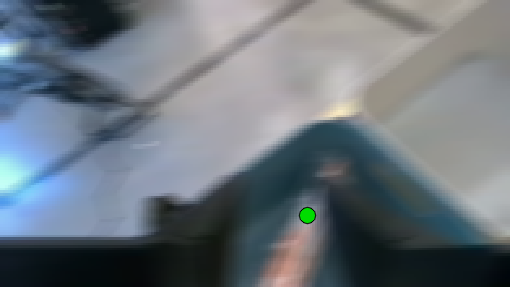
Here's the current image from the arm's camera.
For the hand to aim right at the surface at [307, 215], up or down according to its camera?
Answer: Down
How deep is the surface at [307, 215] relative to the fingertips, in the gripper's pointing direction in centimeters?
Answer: About 7.8 cm
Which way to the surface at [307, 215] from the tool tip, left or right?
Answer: Right
